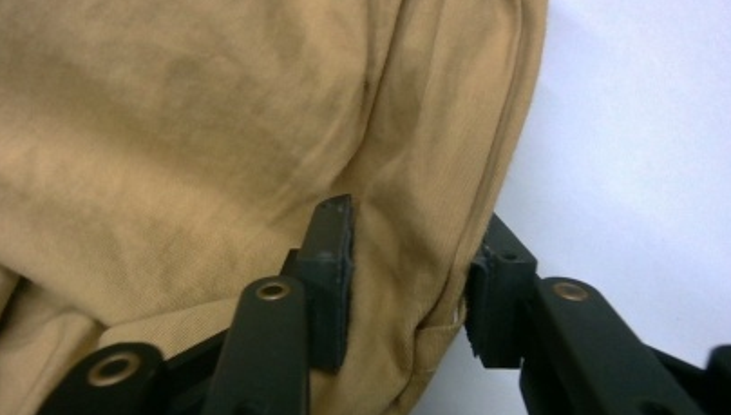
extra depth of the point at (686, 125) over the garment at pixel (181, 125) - 0.052 m.
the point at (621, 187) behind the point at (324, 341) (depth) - 0.067 m.
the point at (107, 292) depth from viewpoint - 0.090 m.
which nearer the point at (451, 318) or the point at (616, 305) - The point at (451, 318).
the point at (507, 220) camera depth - 0.133 m.
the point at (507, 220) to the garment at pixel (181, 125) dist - 0.103 m.
